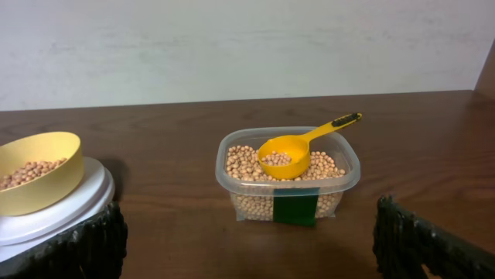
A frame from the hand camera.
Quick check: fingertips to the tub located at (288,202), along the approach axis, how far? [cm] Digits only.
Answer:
14.5
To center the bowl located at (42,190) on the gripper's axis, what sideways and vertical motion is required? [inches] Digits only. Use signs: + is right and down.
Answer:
[-8.3, 3.4]
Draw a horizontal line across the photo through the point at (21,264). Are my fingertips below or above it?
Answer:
Above.
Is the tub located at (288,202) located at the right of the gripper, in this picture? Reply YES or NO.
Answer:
YES.
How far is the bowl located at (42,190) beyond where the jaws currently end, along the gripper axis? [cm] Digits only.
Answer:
13.9
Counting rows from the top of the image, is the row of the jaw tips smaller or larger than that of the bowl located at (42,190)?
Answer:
Larger.
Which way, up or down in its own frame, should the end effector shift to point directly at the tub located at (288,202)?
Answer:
down
